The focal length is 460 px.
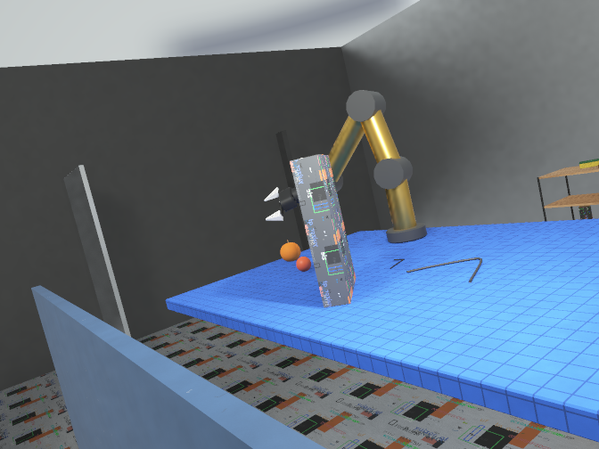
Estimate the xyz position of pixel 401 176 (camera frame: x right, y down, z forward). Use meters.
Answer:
(0.280, -0.130, 1.270)

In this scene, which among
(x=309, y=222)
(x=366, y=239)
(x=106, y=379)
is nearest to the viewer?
(x=106, y=379)

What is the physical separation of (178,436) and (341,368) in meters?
2.404

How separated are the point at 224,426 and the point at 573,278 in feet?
2.190

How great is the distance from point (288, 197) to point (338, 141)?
25.2 centimetres

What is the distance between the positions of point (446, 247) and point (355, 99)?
1.570 ft

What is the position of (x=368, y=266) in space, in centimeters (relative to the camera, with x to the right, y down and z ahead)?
(16.5, 10.1, 110.8)

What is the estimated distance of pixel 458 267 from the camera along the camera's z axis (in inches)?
36.31

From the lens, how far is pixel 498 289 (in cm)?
74.6

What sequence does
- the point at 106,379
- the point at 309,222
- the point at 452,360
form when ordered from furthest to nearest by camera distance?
the point at 309,222 > the point at 452,360 > the point at 106,379

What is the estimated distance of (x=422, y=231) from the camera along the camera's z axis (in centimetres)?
130.1

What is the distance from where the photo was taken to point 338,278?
2.773 ft

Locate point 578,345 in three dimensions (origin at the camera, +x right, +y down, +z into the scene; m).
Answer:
(0.304, 0.132, 0.510)

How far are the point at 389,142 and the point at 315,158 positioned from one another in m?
0.538

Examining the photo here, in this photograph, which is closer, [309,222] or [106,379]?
[106,379]

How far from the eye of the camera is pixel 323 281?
0.851 m

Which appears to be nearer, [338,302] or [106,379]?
[106,379]

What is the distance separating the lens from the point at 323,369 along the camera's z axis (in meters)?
2.640

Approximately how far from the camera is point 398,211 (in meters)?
1.308

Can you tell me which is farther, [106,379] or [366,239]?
[366,239]

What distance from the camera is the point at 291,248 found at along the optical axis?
1.388 metres

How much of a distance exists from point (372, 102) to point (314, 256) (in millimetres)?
599

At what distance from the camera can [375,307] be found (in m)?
0.793
